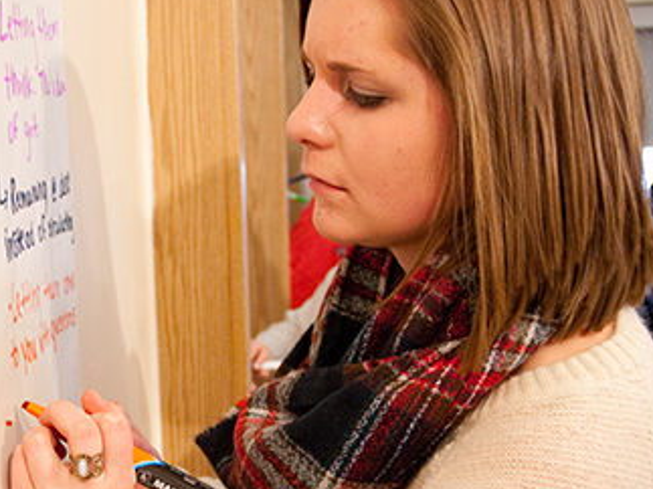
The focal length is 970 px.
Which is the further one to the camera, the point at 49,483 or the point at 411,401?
the point at 411,401

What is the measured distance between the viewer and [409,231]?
822mm

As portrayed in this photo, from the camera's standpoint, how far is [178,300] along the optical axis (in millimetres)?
1301

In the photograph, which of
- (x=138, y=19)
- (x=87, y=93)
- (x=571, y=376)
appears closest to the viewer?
(x=571, y=376)

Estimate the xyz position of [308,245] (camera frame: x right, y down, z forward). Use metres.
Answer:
(-0.06, 0.00, 2.90)

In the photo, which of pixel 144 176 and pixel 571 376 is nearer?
pixel 571 376

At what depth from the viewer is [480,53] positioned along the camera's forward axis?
750mm

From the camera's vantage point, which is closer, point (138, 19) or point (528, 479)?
point (528, 479)

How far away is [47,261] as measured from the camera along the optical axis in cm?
73

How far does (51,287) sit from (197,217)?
54 centimetres

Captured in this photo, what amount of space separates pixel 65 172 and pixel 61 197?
0.03 m

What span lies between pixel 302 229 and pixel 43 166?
7.49 feet

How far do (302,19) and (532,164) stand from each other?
0.31m

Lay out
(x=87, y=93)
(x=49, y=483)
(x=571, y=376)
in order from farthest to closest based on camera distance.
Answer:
(x=87, y=93) → (x=571, y=376) → (x=49, y=483)

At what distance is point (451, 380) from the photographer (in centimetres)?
76

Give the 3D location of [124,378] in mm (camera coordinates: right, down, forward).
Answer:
(-234, 156, 1100)

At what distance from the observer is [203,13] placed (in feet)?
4.17

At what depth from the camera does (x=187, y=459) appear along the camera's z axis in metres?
1.35

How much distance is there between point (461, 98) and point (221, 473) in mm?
406

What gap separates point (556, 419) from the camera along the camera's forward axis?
700 millimetres

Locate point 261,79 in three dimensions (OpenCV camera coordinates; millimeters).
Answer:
(-180, -442, 2658)

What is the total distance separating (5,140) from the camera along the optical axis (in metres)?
0.63

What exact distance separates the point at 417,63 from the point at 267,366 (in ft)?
4.84
